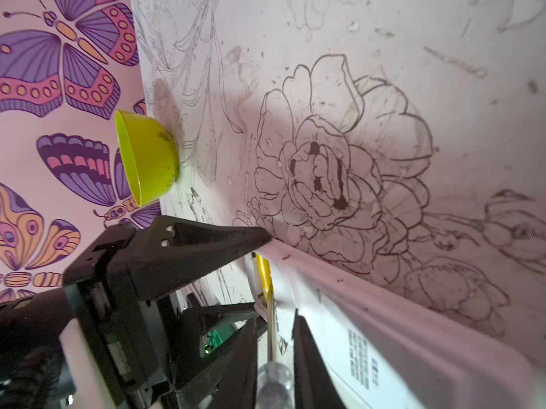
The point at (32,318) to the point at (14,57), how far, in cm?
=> Looks like 37.7 centimetres.
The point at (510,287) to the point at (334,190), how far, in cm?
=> Looks like 6.7 centimetres.
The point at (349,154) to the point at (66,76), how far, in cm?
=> Looks like 45.4 centimetres.
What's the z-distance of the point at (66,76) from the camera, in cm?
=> About 34.7 centimetres.
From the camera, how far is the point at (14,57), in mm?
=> Looks like 309 millimetres.
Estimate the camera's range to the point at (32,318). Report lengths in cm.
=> About 12.5 centimetres from the camera.
